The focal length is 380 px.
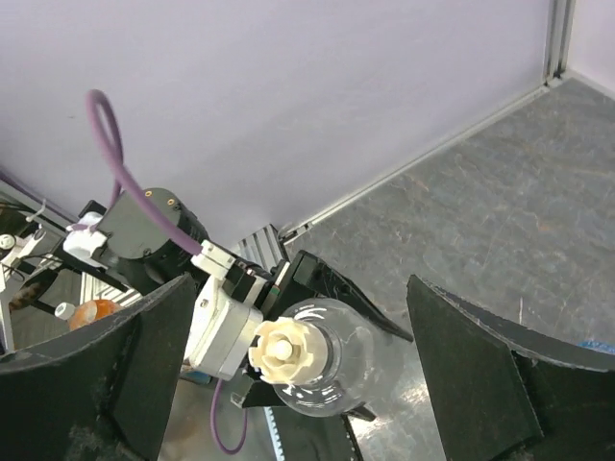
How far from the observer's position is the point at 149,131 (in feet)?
2.118

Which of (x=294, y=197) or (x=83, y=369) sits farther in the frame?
(x=294, y=197)

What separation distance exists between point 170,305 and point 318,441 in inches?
22.68

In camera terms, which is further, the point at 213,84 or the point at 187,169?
the point at 187,169

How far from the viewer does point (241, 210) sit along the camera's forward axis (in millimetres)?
845

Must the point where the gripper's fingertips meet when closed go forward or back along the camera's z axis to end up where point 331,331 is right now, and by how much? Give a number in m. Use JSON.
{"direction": "forward", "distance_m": 0.055}

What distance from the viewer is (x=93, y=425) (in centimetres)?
7.7

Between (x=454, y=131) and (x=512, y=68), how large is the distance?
17.1cm

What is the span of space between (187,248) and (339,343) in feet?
0.321

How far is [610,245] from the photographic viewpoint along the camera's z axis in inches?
22.65

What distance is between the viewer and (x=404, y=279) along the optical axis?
27.13 inches

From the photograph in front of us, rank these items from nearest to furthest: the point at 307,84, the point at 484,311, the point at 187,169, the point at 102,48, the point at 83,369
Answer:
the point at 83,369 → the point at 484,311 → the point at 102,48 → the point at 307,84 → the point at 187,169

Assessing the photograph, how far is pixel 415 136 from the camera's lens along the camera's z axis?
84.9 cm

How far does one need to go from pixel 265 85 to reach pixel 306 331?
0.565 m

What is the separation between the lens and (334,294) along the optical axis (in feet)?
0.916

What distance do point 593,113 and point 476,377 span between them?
83.6 centimetres

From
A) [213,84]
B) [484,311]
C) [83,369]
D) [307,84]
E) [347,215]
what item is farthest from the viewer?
[347,215]

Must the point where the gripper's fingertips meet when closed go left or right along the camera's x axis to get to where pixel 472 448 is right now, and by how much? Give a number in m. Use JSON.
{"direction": "right", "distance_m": 0.044}

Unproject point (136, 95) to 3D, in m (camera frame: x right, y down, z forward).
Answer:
(-0.270, -0.218, 0.597)

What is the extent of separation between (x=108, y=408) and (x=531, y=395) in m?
0.088

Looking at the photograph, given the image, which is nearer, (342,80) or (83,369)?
(83,369)

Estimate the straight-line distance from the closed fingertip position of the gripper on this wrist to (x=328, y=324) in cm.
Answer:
7.0

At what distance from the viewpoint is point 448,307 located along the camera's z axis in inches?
4.23

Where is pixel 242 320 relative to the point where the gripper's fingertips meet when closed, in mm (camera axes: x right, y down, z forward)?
(-32, 28, 55)

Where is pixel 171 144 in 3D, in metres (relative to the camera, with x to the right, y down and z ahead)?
(-0.243, -0.157, 0.677)

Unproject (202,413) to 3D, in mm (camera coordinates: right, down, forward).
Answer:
(-198, 348, 713)

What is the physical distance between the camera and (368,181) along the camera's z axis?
89.6 cm
